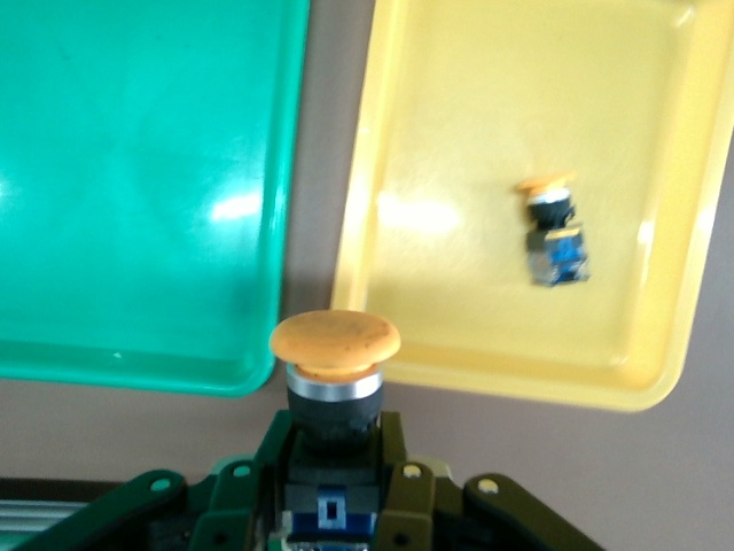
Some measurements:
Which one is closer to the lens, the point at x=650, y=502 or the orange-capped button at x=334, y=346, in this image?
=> orange-capped button at x=334, y=346
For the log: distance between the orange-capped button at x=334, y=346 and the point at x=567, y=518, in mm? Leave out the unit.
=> 345
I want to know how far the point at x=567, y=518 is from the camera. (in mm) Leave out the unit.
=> 362
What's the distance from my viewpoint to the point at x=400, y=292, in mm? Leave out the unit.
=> 337
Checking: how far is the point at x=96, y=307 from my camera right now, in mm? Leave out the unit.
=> 324
